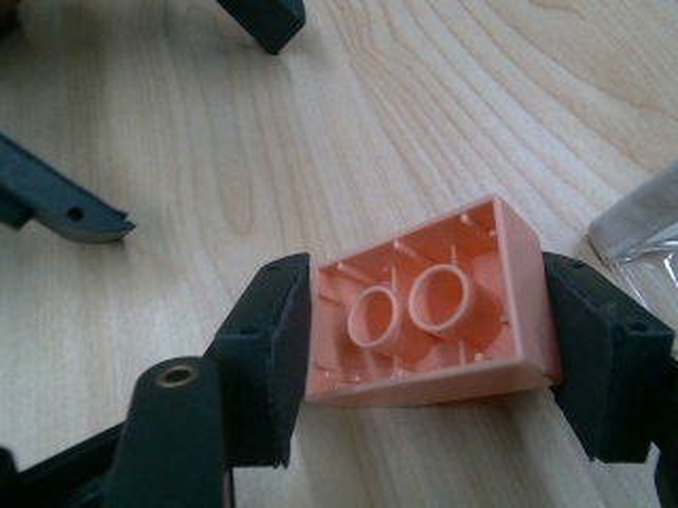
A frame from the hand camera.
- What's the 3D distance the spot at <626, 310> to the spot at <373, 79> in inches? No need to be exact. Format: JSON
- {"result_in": 4}
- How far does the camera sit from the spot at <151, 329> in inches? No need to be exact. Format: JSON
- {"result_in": 5}
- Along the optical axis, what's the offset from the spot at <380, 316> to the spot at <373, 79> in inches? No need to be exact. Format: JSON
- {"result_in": 2}
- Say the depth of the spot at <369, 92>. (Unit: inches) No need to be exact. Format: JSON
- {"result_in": 6}
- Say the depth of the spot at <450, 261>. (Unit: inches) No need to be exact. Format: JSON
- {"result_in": 4}
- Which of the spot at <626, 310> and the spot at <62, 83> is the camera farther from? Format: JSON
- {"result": "spot at <62, 83>"}
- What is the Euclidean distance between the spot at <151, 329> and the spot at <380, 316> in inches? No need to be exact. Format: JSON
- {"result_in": 2}
